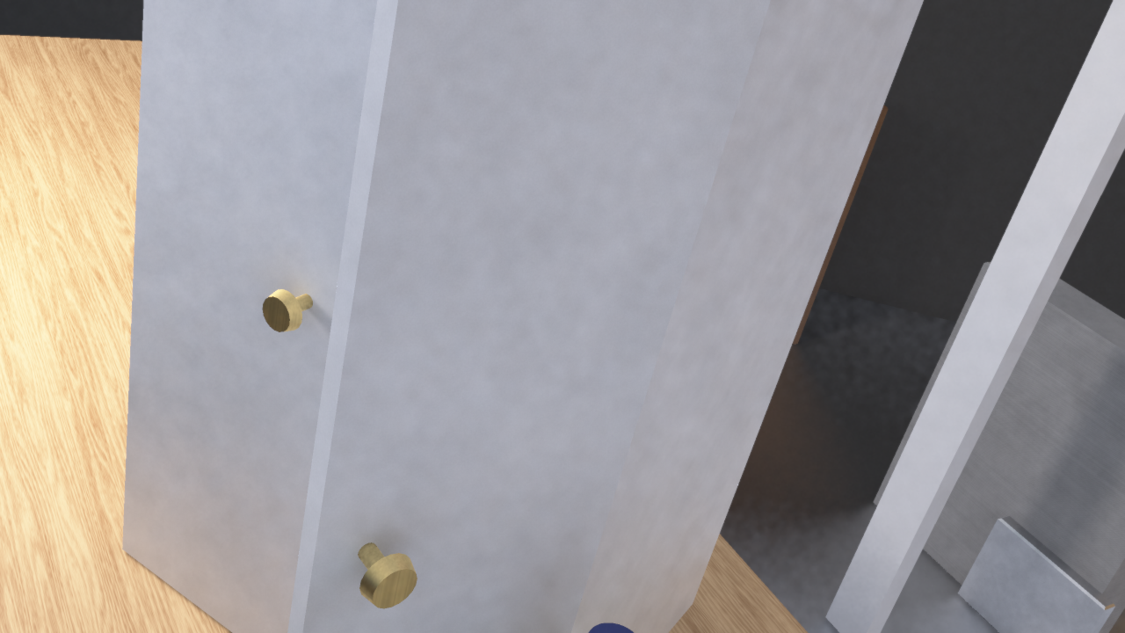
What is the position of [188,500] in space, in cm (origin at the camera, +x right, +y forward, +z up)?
(-29.3, 87.6, -14.4)

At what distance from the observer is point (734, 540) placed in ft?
7.42

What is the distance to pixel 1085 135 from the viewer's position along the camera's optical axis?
1594 millimetres

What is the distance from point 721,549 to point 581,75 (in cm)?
76.5

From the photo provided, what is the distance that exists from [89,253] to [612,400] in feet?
3.16

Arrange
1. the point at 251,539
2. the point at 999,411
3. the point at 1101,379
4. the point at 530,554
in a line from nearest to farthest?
the point at 530,554, the point at 251,539, the point at 1101,379, the point at 999,411

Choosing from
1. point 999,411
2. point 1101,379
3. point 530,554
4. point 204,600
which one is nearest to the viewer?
point 530,554

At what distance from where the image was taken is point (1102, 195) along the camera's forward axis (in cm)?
318.0

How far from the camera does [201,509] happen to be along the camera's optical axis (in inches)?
34.24

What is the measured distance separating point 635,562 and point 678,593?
207 mm

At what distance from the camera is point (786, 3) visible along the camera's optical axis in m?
0.54

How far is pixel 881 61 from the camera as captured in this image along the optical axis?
2.470 feet

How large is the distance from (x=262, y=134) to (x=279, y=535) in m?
0.30

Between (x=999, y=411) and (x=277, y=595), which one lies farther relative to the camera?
(x=999, y=411)

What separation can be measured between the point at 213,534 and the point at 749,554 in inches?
60.59

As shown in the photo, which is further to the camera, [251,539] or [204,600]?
[204,600]

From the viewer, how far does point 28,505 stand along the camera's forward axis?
38.37 inches

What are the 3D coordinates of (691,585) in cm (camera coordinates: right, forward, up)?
(11.6, 101.0, -24.4)

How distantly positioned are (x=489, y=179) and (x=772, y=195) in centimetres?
25.9

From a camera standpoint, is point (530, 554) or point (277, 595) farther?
point (277, 595)

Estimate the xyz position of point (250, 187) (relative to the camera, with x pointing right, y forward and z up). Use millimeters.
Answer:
(-203, 724, 83)

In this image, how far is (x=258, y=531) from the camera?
839 millimetres

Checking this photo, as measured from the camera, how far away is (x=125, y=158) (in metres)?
1.58
